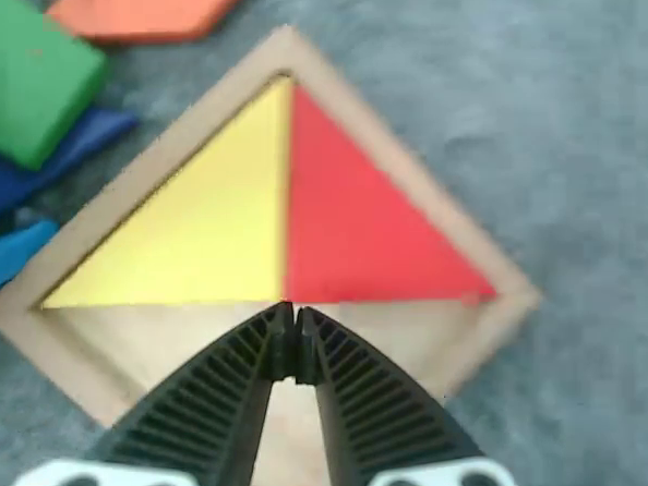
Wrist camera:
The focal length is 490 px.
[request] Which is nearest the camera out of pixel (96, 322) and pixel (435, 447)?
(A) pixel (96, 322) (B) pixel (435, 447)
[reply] (B)
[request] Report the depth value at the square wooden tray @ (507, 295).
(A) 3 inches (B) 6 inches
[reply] (B)
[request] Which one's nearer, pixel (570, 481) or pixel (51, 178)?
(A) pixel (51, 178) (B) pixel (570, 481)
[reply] (A)
